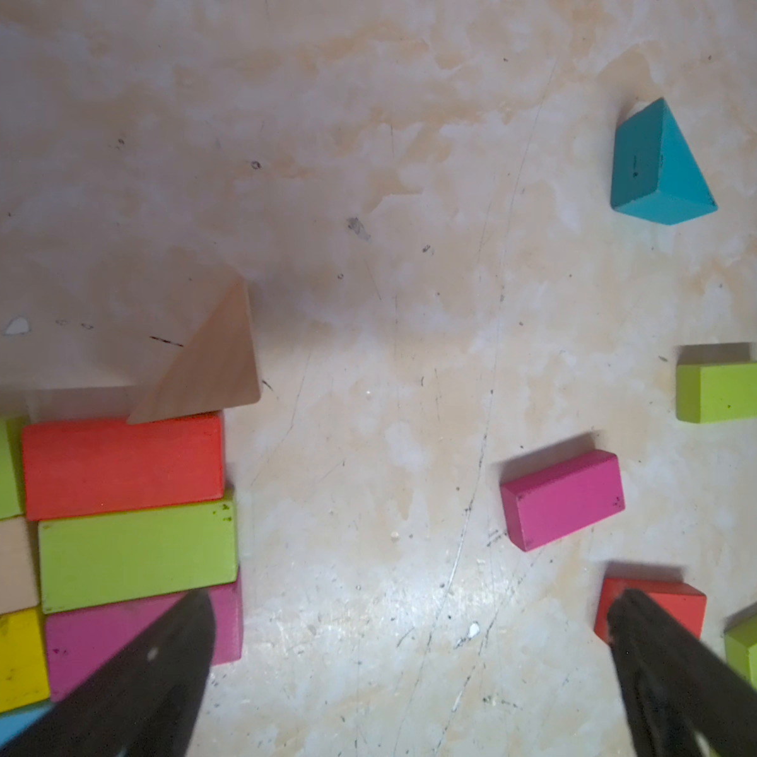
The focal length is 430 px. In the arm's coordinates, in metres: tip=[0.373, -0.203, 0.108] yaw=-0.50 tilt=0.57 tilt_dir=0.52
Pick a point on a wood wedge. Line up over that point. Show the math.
Wood wedge: at (209, 360)
Where the gripper would land: (341, 499)
Gap right in the image ~ -0.049 m
Gap up in the image ~ 0.055 m
Image right, in the arm's axes = (cos(yaw), sin(yaw)) = (cos(-0.50), sin(-0.50)) = (0.878, -0.479)
Image up, in the arm's axes = (-sin(yaw), cos(yaw)) = (0.479, 0.878)
Move = gap right * image right + gap up * image up = -0.049 * (0.878, -0.479) + 0.055 * (0.479, 0.878) = (-0.017, 0.072) m
New position = tip + move = (0.373, -0.203) + (-0.017, 0.072) = (0.356, -0.131) m
Length of the move = sqrt((-0.017)**2 + 0.072**2) = 0.074 m
Already lined up (within 0.02 m)? 0.074 >= 0.02, so no
